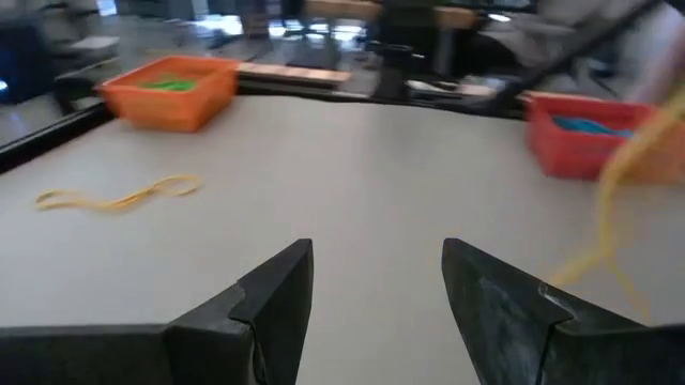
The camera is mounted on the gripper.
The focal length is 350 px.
Query: Tool tip moves 30 inches along its heading. Still short of the orange basket at pixel (165, 110) afterwards?
(A) Yes
(B) No
Result: (B) No
Query: For alignment with the orange basket at pixel (165, 110), would you move the gripper left or right?
(A) right
(B) left
Result: (B) left
Query: So is the red basket at pixel (572, 153) left of the fingers, or right of them?
(A) left
(B) right
Result: (B) right
Query: Suppose you drive the end effector forward by 20 inches. Would you still come up short of the red basket at pixel (572, 153)?
(A) Yes
(B) No
Result: (B) No
Query: Relative to the claw's center line in the wrist camera, how far up or down is the orange basket at pixel (165, 110)?
Result: 0.4 inches up
